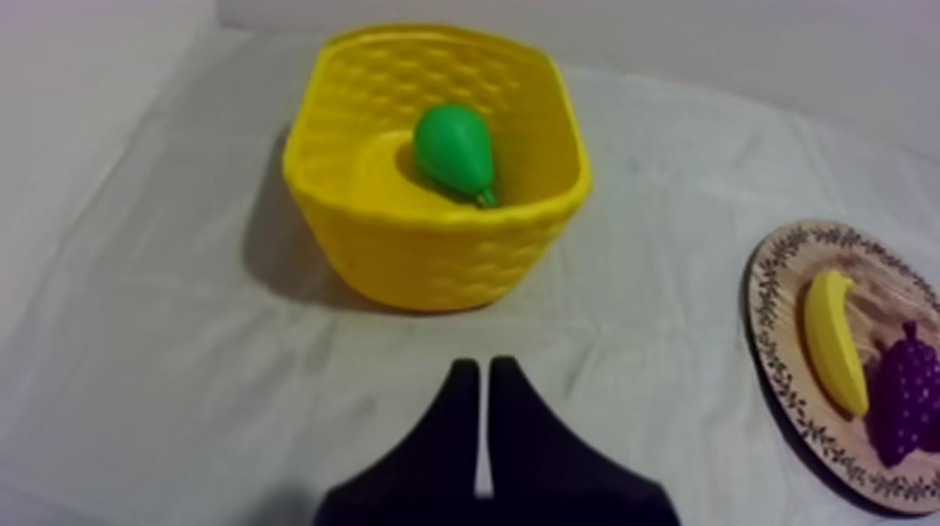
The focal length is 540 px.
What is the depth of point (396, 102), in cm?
47.9
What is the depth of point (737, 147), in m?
0.579
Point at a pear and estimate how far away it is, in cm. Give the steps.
Pixel: (455, 151)
Endpoints: (448, 103), (457, 200)
Span in pixels = √((457 − 448)² + (200 − 103)²) = 97 px
True span ≈ 8.3 cm
Depth = focal length × true span ÷ span in pixels = 540 × 8.3 ÷ 97 = 46.2 cm
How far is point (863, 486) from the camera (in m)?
0.305
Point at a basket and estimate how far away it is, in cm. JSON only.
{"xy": [434, 259], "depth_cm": 31.7}
